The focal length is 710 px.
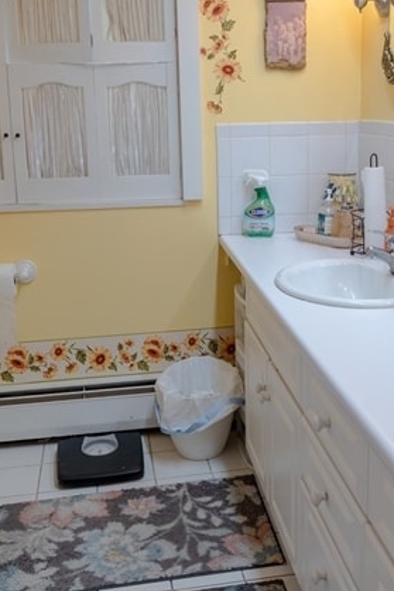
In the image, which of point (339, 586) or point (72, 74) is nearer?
point (339, 586)

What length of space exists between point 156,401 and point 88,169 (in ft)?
2.96

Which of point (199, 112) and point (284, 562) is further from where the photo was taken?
point (199, 112)

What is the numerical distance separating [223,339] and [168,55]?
3.65ft

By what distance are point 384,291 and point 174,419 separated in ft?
3.09

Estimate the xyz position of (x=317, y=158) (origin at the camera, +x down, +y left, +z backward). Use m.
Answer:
(-0.53, -0.46, -2.70)

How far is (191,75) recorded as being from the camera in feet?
8.31

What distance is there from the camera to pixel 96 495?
2479mm

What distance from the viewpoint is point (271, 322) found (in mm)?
1917

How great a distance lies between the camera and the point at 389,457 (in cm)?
105

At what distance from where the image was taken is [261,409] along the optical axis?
2.18 metres

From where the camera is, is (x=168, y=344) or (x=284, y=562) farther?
(x=168, y=344)

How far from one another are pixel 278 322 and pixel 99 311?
118cm

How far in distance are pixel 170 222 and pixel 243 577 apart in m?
1.28

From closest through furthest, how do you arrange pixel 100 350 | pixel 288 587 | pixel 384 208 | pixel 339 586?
pixel 339 586 < pixel 288 587 < pixel 384 208 < pixel 100 350

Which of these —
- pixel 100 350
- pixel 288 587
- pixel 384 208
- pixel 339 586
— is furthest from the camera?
pixel 100 350

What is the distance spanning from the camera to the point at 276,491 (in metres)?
2.05

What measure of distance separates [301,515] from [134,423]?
4.06ft

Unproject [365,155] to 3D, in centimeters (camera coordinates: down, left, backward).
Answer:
(-54, -64, -266)

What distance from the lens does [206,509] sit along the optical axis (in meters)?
2.36

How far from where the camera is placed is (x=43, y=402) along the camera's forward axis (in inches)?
111

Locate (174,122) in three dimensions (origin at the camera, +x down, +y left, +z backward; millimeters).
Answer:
(-643, 83, -2602)

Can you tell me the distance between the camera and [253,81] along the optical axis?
8.50 ft
